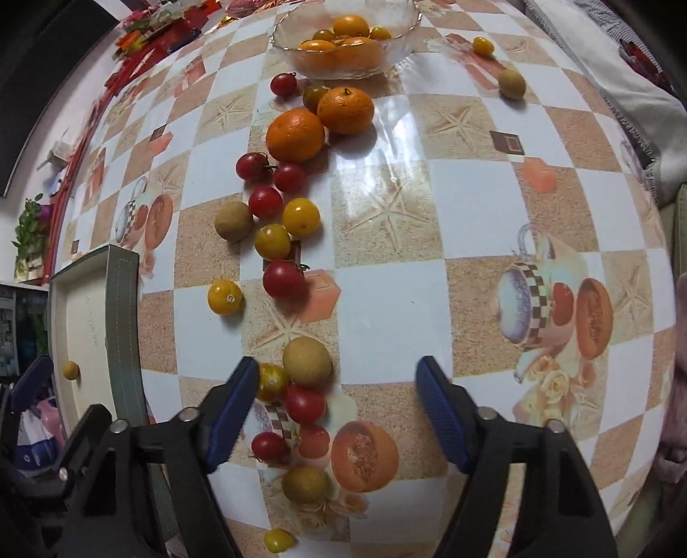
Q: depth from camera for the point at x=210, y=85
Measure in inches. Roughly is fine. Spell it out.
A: eight inches
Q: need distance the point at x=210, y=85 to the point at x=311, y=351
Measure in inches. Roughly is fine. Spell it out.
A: twelve inches
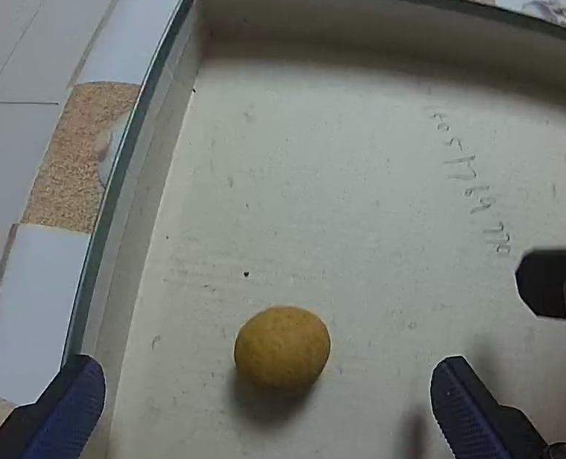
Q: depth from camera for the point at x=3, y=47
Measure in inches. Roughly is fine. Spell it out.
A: thirty-eight inches
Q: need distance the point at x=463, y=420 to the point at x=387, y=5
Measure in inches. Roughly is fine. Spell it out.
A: six inches
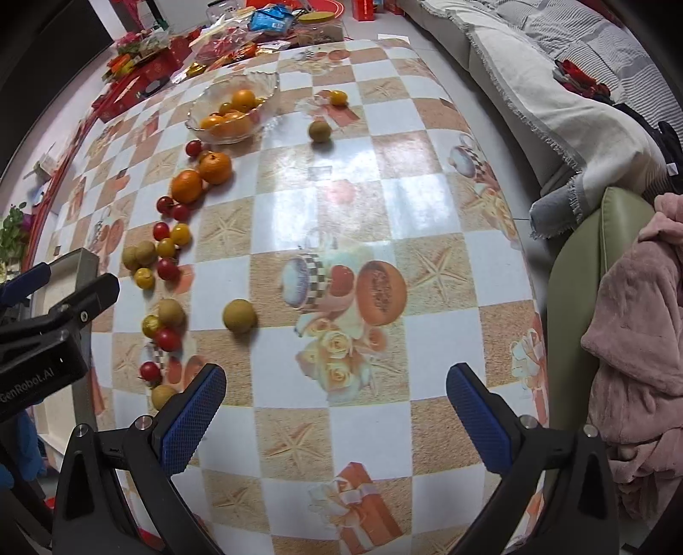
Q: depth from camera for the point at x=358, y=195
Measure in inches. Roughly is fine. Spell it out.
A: nine inches
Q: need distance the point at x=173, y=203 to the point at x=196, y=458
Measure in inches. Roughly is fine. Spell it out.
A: eleven inches
